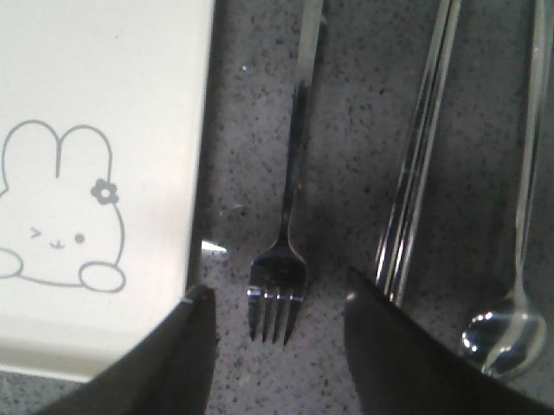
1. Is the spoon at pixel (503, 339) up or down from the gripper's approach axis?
Down
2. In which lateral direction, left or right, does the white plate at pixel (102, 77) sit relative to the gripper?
Left
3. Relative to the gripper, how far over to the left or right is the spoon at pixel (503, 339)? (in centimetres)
9.9 cm to the right
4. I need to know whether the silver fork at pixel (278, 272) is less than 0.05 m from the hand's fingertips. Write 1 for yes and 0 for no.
0
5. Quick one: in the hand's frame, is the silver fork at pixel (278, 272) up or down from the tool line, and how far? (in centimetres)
2.6 cm down
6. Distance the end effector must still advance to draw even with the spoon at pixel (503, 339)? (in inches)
2.4 in
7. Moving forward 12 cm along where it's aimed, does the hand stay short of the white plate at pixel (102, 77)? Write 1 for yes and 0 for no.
0
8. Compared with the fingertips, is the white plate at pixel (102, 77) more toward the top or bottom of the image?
Top
